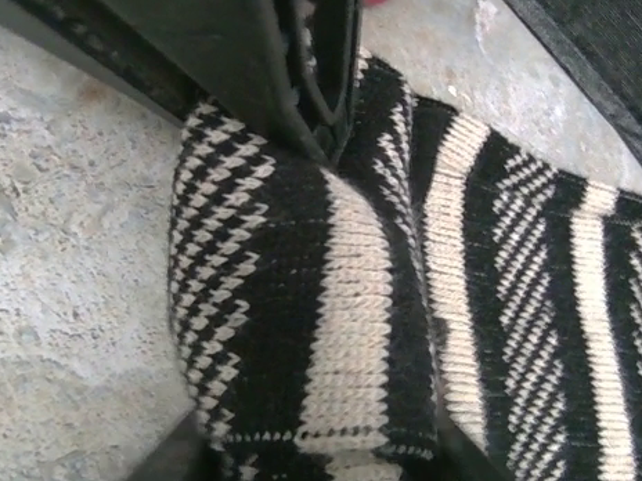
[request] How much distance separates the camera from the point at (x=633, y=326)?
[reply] 5.8 inches
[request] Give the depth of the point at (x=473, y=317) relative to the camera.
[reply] 5.1 inches
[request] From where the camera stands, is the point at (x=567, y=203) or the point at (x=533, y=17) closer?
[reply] the point at (x=567, y=203)
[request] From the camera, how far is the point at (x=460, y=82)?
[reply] 6.5 inches
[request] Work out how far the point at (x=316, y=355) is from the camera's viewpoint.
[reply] 2.9 inches
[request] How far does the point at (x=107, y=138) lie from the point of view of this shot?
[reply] 4.4 inches
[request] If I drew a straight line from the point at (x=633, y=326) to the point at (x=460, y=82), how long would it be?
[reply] 3.3 inches
